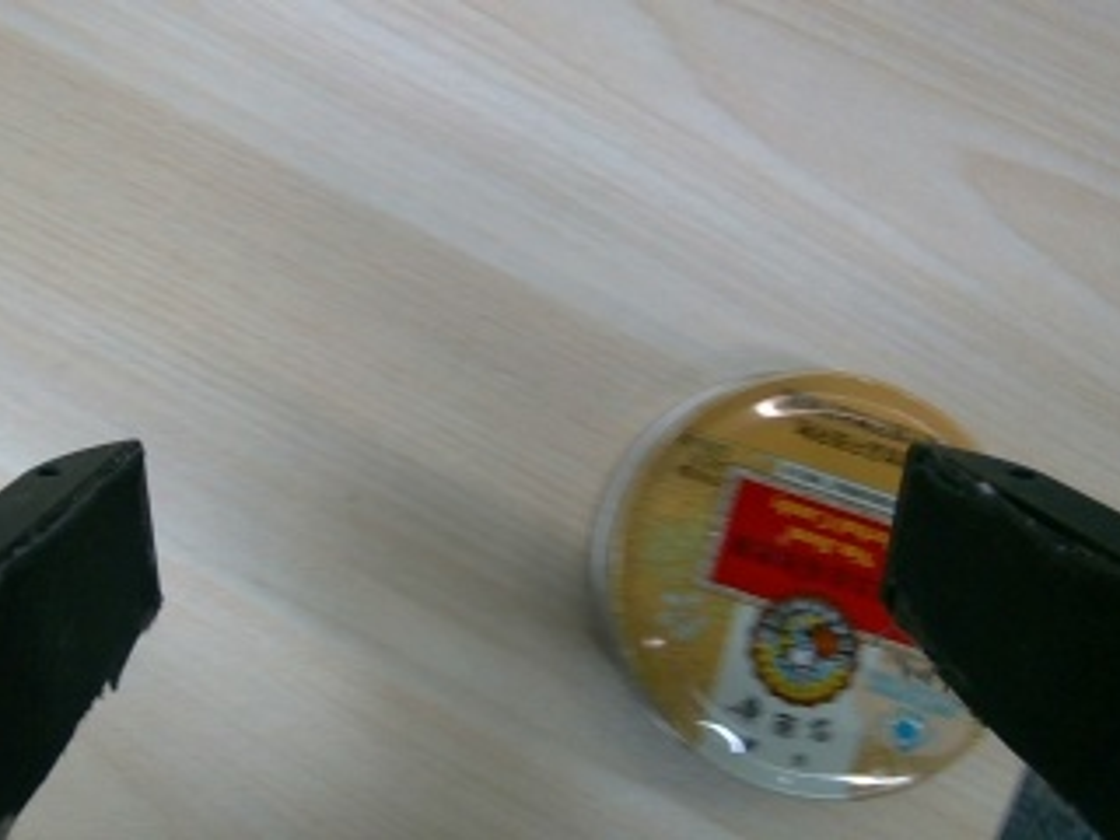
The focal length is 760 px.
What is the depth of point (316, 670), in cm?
14.8
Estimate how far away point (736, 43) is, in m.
0.159
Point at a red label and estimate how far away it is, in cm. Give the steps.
Pixel: (799, 551)
Endpoints: (813, 592), (839, 509)
Size in the image = sqrt((839 - 813)^2 + (592 - 509)^2) = 87 px
True size: about 1.5 cm
Distance from the camera = focal length * true size / size in the image = 760 * 1.5 / 87 = 13.1 cm
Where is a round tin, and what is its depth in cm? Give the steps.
Pixel: (778, 673)
Endpoints: (775, 377), (791, 793)
Size in the image = sqrt((791 - 775)^2 + (793 - 377)^2) = 416 px
True size: about 6.8 cm
Distance from the camera = focal length * true size / size in the image = 760 * 6.8 / 416 = 12.4 cm
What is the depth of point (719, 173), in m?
0.156
